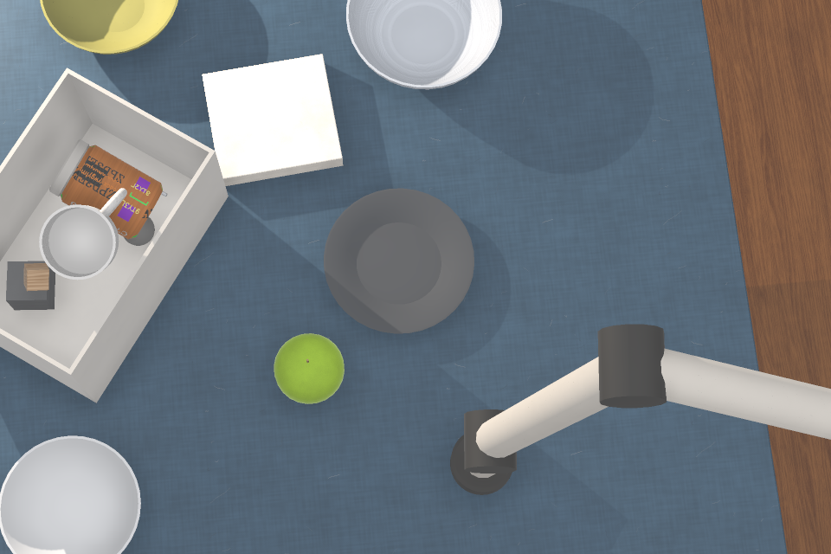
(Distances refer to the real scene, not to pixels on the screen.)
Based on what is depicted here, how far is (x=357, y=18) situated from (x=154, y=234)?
0.370 meters

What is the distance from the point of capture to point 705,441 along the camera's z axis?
197.7 cm

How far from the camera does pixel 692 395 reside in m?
1.404

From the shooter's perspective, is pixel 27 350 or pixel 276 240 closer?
pixel 27 350

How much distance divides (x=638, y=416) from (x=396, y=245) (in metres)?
0.360

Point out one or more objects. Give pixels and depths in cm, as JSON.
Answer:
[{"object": "bowl", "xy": [69, 499], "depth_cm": 193.9}, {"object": "cube", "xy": [26, 297], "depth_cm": 195.3}]

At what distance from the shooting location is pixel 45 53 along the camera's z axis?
2086 mm

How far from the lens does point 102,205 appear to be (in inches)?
75.27

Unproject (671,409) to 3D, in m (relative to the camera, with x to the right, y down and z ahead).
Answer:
(0.308, 0.159, 1.987)

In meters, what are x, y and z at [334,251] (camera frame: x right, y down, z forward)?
(-0.099, -0.031, 2.012)

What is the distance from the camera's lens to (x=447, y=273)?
2016mm

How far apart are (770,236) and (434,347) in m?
0.891

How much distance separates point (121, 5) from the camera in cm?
210.1

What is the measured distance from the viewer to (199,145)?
1880mm

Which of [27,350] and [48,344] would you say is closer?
[27,350]

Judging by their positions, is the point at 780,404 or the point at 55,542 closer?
the point at 780,404

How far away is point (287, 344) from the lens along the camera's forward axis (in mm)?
1933

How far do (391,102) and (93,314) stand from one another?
45.4cm
